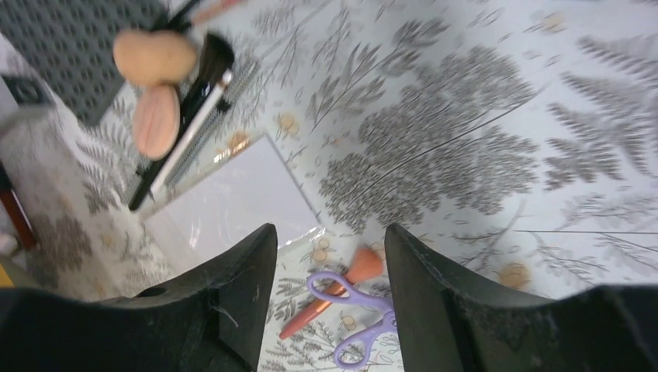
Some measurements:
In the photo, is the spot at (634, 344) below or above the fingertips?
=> below
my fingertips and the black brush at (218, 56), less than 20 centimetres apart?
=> yes
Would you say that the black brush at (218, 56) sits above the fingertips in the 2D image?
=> yes
